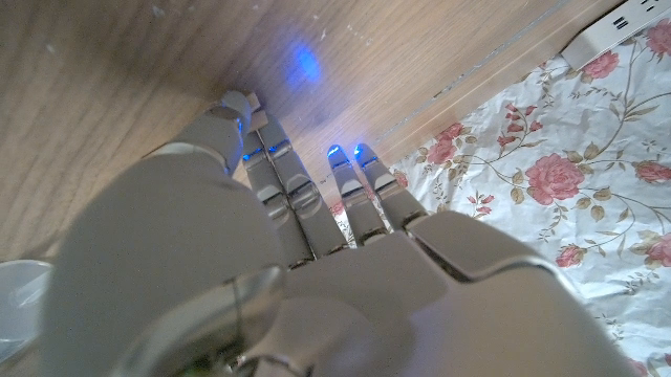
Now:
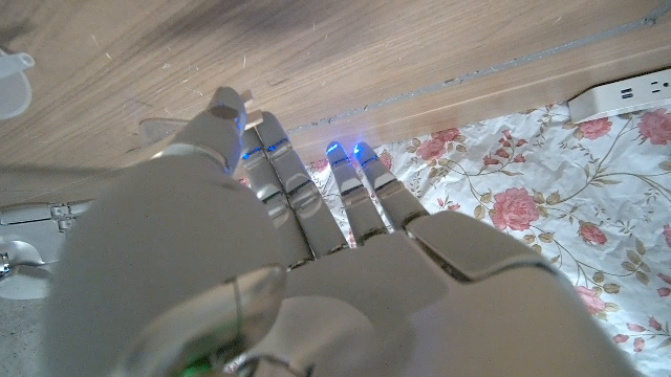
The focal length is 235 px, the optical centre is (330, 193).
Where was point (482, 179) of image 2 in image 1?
[506, 161]
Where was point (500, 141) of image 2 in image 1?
[508, 117]
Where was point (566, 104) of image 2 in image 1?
[559, 56]
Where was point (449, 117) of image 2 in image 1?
[447, 118]
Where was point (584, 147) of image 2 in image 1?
[599, 88]
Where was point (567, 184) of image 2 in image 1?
[600, 131]
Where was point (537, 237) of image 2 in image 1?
[592, 197]
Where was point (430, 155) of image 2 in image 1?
[442, 158]
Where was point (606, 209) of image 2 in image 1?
[656, 140]
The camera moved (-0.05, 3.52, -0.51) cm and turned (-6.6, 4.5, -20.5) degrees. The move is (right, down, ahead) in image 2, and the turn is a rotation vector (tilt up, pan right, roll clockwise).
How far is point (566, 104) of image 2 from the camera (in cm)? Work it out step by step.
In image 1: (559, 56)
Lens distortion: small, but non-square pixels can throw off triangulation
Depth ≈ 48.1 cm
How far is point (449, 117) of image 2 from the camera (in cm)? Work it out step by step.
In image 1: (447, 118)
Lens distortion: small
Corrected for the turn = (447, 118) rotated by (6.6, -4.5, 20.5) degrees = (452, 134)
Shift in y = 134 - 117 = 17 px
Pixels from centre = 134 - 193 = -59 px
Depth = (focal length · move down - pixels from centre · move ahead) / shift = (235 · 3.52 - (-59) · (-0.51)) / 17 = (827.2 - 30.09) / 17 = 797.11 / 17 = 46.9 cm
